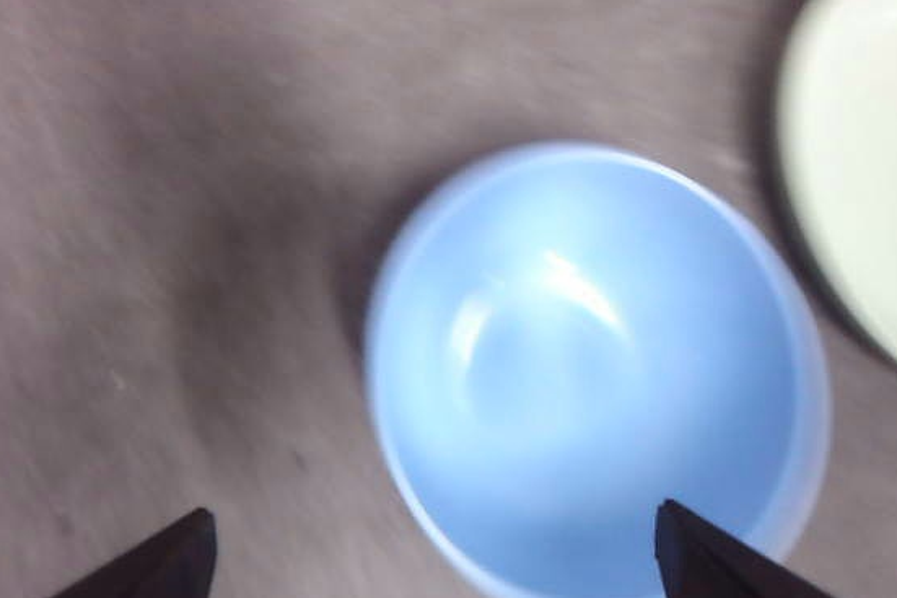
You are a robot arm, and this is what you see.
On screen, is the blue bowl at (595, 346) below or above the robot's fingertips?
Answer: above
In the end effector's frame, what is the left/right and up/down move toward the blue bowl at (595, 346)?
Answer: 2.2 inches right, 0.8 inches down
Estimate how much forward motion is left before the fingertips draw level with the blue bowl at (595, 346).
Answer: 5.6 inches
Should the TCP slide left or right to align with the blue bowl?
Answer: right
